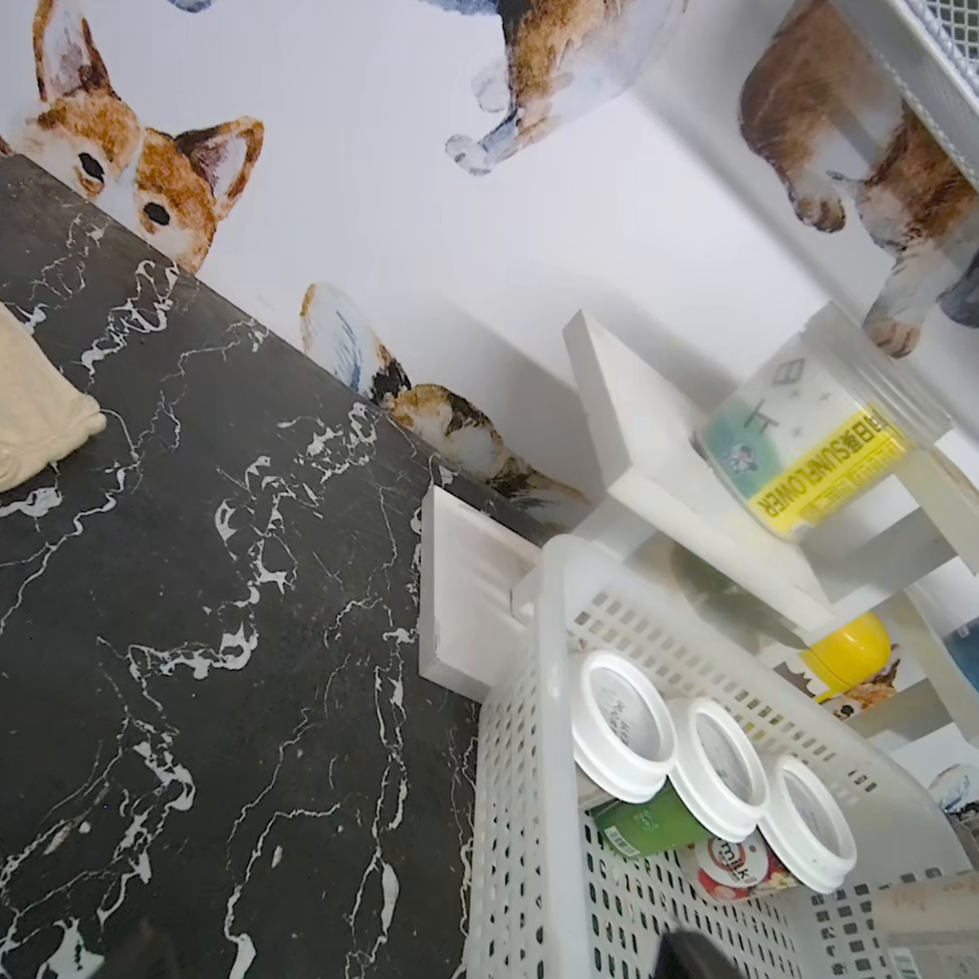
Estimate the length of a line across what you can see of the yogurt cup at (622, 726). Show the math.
Real size ≈ 7.3 cm
Endpoints: (616, 654), (629, 802)
Apparent size = sqrt((629 - 616)^2 + (802 - 654)^2) = 149 px
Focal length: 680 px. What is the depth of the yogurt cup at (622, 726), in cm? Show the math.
Distance = focal length * real size / apparent size = 680 * 7.3 / 149 = 33.3 cm
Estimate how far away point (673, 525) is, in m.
0.30
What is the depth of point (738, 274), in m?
0.46
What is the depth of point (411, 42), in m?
0.41
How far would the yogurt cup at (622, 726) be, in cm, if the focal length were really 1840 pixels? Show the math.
Distance = focal length * real size / apparent size = 1840 * 7.3 / 149 = 90.1 cm
